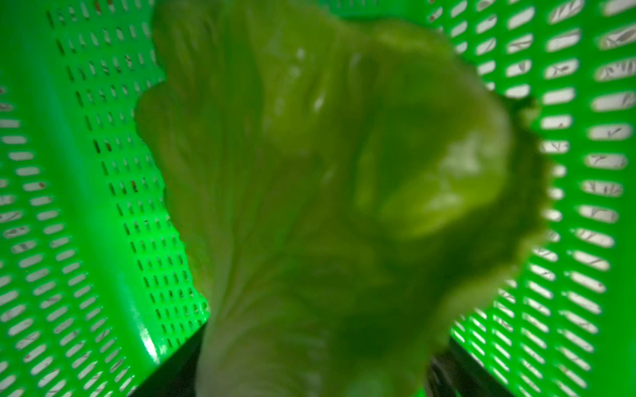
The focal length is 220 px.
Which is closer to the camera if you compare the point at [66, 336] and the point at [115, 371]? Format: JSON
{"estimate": "point at [66, 336]"}
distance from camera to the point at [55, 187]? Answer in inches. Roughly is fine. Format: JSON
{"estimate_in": 5}
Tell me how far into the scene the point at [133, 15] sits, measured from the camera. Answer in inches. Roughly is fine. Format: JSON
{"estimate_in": 4}
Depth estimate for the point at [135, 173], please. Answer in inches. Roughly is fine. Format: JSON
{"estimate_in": 5}
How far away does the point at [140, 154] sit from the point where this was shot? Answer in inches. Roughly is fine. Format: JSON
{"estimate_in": 5}
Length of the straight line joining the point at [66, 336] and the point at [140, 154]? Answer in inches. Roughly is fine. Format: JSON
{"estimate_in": 4}
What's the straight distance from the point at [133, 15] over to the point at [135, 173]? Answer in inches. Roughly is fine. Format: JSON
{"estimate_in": 3}
